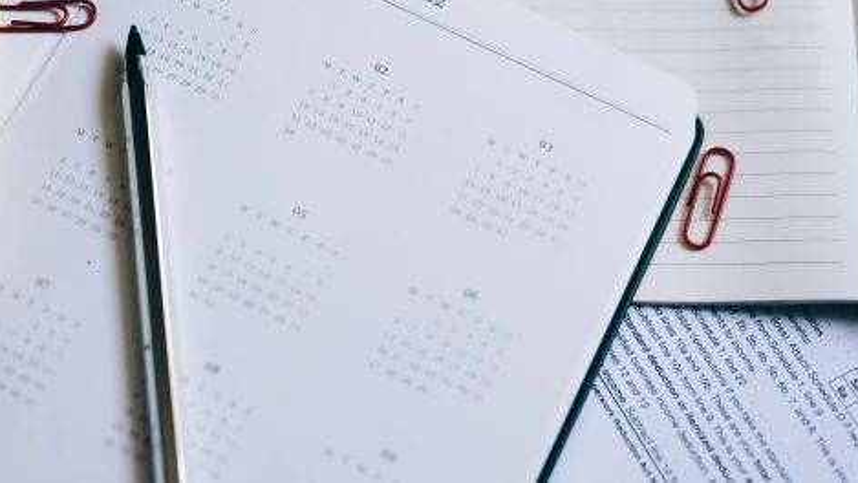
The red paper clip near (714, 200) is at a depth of 50.0 centimetres.
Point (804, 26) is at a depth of 51.7 centimetres.
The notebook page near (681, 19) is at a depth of 52.3 centimetres.
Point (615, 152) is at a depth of 47.5 centimetres.
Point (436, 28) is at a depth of 48.7 centimetres.
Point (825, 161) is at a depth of 50.2 centimetres.
